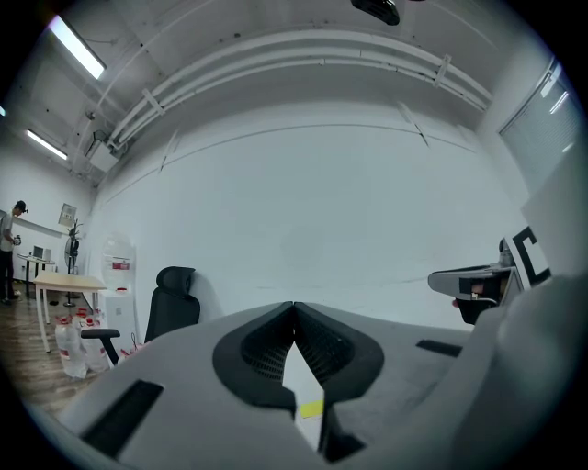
0.3 m — is pixel (210, 316) closer than that to the camera?
Answer: No
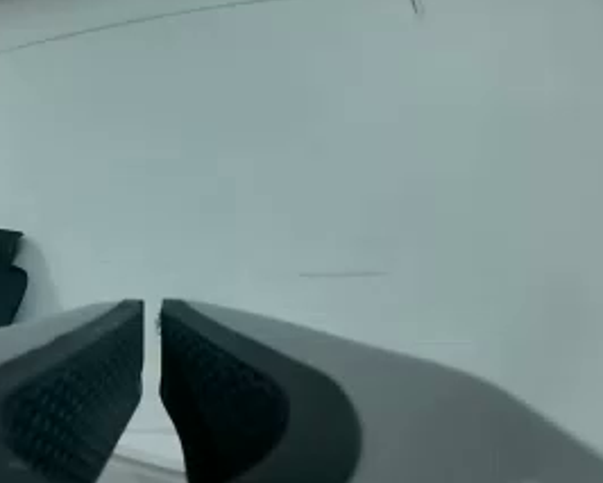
2 m — is pixel (454, 46) closer than that to the camera?
Answer: Yes
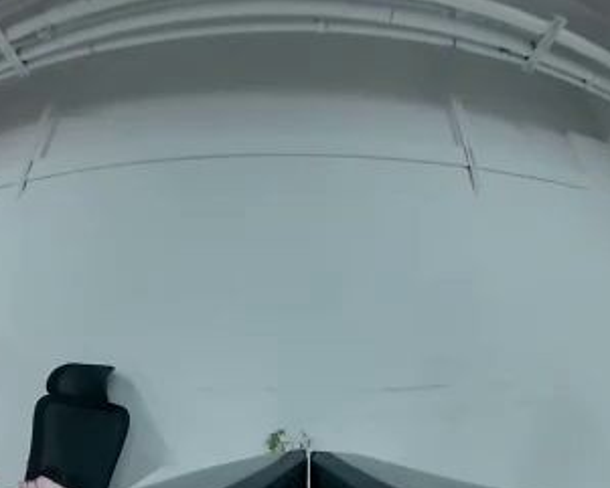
4 m — is pixel (503, 114) closer than that to the camera?
Answer: Yes
